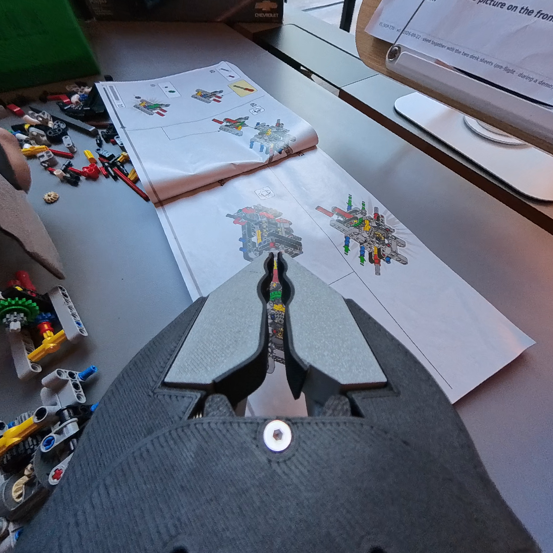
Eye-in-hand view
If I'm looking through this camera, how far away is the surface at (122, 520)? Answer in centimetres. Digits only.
3.9
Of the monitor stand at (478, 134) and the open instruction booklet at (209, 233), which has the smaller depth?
open instruction booklet
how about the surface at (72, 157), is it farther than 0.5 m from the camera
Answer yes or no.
no
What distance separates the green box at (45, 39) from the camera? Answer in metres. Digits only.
0.307
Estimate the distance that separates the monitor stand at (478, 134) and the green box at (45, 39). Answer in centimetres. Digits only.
56.9
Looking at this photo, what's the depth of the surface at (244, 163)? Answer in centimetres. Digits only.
24.2
